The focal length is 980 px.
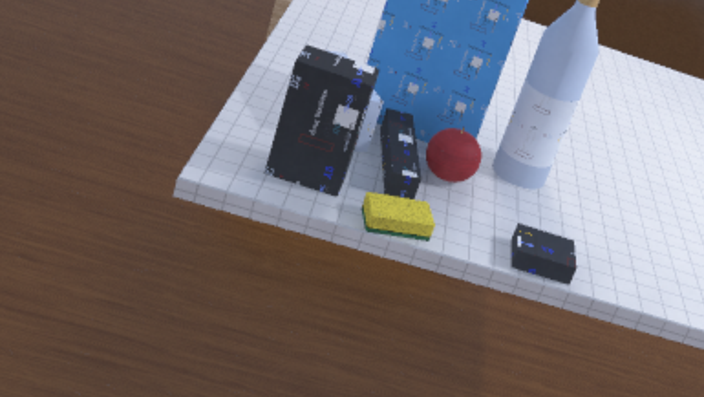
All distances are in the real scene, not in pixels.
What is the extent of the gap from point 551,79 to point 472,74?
124mm

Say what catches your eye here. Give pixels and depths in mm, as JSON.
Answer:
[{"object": "box", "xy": [447, 32], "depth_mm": 1432}, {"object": "bottle", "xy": [549, 96], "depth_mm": 1399}]

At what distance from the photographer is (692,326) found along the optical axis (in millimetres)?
1266

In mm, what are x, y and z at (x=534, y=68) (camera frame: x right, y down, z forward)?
(265, -190, 1408)

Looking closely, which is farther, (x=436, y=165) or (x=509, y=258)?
(x=436, y=165)

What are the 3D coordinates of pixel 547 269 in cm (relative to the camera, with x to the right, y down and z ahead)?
(25.4, 9.5, 126.8)

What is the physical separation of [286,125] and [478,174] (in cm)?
34.2

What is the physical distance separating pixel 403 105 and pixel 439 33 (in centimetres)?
13.1

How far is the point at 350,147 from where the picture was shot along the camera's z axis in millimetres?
1274

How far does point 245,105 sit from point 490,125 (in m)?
0.423

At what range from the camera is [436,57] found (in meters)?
1.454

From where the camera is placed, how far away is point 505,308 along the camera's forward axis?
2656mm

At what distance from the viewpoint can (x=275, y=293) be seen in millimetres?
2465

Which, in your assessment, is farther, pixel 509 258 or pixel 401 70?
pixel 401 70

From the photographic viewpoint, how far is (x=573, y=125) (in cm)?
174.3

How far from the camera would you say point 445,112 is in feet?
4.882

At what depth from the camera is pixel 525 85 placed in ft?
4.690
